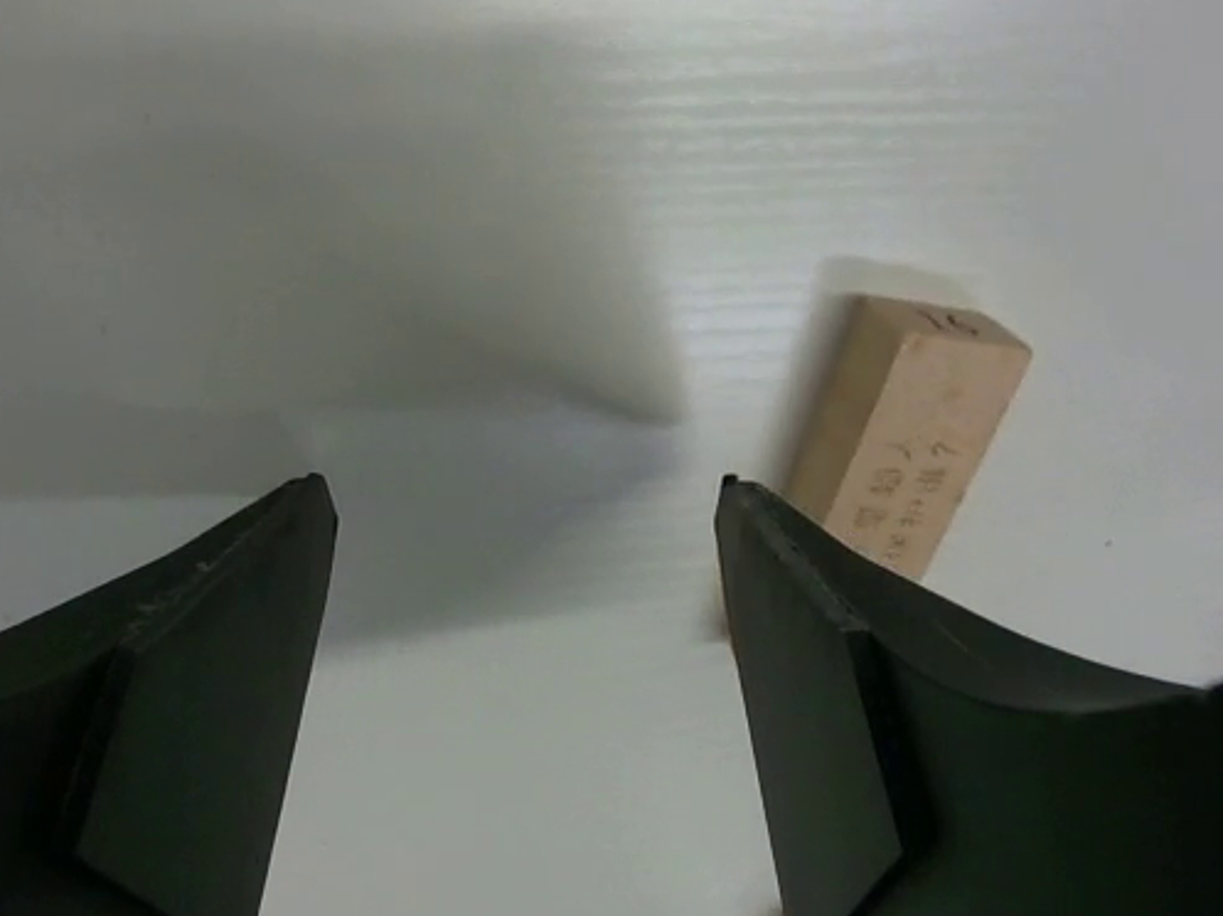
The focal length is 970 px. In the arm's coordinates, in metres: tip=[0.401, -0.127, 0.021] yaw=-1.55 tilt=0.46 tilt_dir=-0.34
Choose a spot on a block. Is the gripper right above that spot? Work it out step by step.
Block: at (924, 380)
Spot straight below the gripper: (509, 460)
Offset right in the image ~ 0.064 m
Offset up in the image ~ 0.017 m
Image right, in the arm's axes = (cos(yaw), sin(yaw)) = (cos(-1.55), sin(-1.55)) = (0.021, -1.000)
Image up, in the arm's axes = (-sin(yaw), cos(yaw)) = (1.000, 0.021)
Move = offset right * image right + offset up * image up = 0.064 * (0.021, -1.000) + 0.017 * (1.000, 0.021) = (0.018, -0.064) m
New position = tip + move = (0.401, -0.127) + (0.018, -0.064) = (0.419, -0.191) m
Distance to move = sqrt(0.018**2 + (-0.064)**2) = 0.066 m
Lined up (within 0.02 m)? 0.066 >= 0.02, so no
